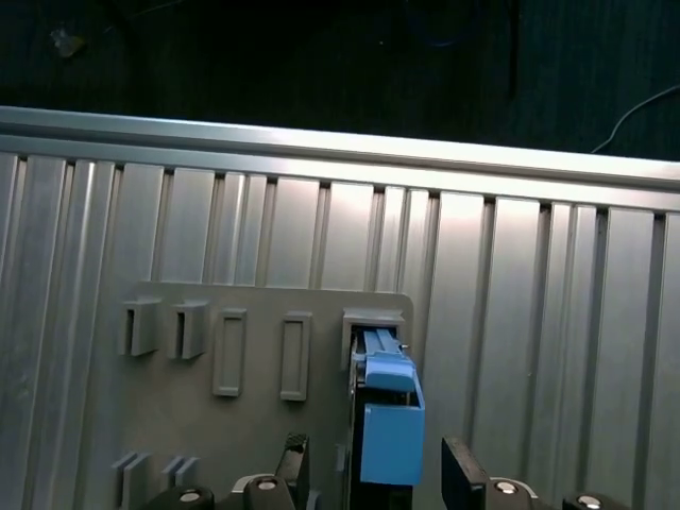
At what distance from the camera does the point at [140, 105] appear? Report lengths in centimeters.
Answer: 118.6 cm, roughly.
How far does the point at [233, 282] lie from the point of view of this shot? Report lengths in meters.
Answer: Estimated at 0.307 m.
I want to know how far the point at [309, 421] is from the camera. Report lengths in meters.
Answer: 0.293 m or so.
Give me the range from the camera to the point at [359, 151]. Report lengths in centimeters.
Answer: The camera is 30.5 cm from the point at [359, 151].
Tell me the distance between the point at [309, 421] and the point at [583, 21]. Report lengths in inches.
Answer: The distance is about 50.9 in.
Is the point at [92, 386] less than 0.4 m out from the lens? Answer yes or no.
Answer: Yes
